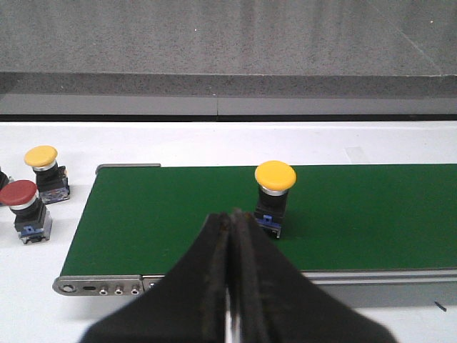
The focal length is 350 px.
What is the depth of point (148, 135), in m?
0.599
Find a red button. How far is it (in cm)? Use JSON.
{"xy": [19, 192], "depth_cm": 39.1}
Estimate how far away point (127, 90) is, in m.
0.588
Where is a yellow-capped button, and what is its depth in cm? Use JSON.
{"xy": [275, 175], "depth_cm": 33.3}
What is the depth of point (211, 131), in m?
0.614
